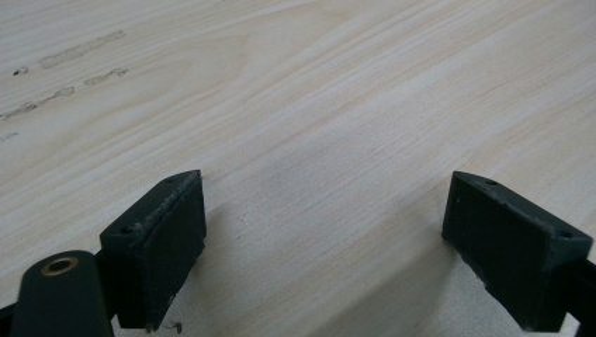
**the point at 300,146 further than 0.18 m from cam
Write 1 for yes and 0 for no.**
0

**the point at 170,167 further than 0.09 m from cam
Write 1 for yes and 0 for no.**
1

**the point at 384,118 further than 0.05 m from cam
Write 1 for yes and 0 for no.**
1

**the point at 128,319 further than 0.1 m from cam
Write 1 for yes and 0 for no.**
0

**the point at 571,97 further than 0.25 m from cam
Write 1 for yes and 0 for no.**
0

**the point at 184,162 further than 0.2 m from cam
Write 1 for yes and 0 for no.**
0

